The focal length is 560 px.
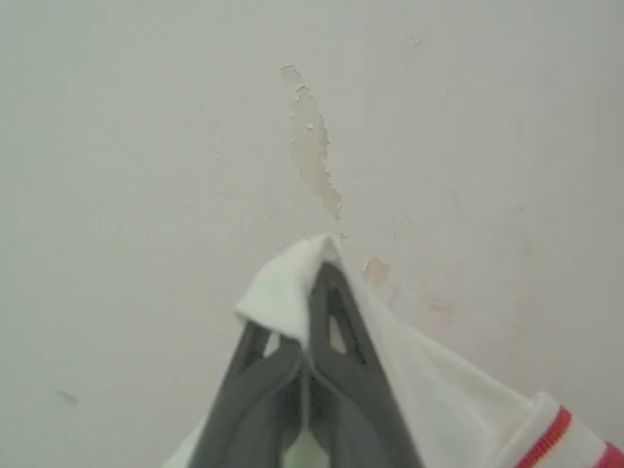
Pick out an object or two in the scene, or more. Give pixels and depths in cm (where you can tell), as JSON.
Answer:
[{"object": "pale wall", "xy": [54, 89], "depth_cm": 25.2}, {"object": "sleeve", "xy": [440, 409]}]

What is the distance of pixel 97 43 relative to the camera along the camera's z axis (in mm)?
254

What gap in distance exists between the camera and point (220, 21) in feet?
0.874

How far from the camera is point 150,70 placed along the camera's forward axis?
10.28 inches

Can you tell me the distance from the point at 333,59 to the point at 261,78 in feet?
0.126

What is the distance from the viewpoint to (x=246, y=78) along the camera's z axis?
272 mm

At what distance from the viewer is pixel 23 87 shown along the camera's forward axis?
249 mm

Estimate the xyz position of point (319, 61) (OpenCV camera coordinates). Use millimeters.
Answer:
(4, -88, 281)

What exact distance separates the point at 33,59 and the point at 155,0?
0.201 feet

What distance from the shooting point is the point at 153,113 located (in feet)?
0.865

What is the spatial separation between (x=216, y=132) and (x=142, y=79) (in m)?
0.042

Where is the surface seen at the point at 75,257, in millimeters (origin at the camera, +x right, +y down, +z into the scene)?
(-109, 10, 261)

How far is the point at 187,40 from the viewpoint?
26.4 cm

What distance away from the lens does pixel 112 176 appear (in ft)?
0.858

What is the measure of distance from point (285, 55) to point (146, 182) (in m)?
0.092
